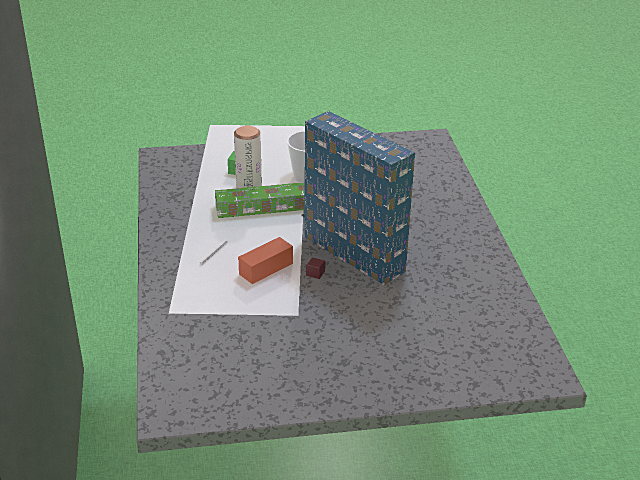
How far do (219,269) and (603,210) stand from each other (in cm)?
174.8

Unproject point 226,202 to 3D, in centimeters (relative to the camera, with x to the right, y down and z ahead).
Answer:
(-18.3, -7.3, 189.6)

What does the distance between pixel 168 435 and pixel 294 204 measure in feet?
2.067

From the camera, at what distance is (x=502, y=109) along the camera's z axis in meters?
3.690

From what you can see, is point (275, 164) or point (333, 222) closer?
point (333, 222)

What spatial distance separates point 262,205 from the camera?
1.915m

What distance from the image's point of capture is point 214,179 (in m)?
2.032

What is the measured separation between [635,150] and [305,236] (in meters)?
1.984

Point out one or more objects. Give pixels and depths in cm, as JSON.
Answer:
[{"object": "can", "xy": [248, 157], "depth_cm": 193.4}, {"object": "cube", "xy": [315, 268], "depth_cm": 174.5}]

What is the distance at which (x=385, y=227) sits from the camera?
5.495ft

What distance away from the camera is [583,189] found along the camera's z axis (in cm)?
323.0

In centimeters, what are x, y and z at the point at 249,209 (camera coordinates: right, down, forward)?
(-14.0, -6.0, 191.5)

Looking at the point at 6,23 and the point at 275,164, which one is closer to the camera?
the point at 6,23

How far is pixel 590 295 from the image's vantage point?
276.7cm

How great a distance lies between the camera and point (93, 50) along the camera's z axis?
408.4 centimetres

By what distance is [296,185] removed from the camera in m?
1.948

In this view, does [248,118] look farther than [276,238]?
Yes

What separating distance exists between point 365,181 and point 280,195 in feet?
0.978
